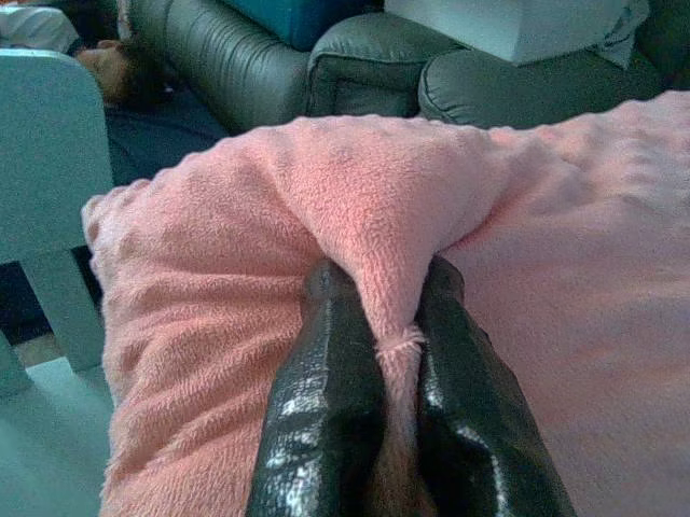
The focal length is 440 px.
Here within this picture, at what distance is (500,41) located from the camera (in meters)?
0.65

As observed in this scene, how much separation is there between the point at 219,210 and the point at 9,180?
37.1cm

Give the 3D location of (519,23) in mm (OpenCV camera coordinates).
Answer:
(240, -339, 615)

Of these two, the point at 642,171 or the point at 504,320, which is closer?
the point at 504,320

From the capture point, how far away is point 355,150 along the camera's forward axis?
98 mm

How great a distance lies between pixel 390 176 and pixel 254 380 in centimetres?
5.1

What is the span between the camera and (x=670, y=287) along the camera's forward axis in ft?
0.38

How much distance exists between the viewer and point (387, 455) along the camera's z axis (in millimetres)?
61

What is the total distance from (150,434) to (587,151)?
178 millimetres

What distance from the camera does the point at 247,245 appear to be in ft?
0.36

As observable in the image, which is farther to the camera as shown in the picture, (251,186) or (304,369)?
(251,186)

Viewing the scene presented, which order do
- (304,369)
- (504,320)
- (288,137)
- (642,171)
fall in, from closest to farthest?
(304,369)
(504,320)
(288,137)
(642,171)

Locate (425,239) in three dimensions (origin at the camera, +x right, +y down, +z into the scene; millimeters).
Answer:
(13, -4, 78)

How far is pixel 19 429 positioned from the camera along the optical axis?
487mm

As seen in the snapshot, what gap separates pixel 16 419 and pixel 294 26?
77.7 centimetres

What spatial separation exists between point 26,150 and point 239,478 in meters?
0.42

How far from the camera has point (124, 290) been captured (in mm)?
116

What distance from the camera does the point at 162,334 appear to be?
10.1 cm

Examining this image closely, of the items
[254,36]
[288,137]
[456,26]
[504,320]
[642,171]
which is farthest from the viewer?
[254,36]

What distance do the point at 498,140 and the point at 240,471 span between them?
12.6cm

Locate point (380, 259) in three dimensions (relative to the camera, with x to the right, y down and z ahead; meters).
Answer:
(0.005, 0.000, 0.072)

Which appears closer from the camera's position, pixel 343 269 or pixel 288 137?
pixel 343 269

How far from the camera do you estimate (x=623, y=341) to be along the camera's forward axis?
0.10m
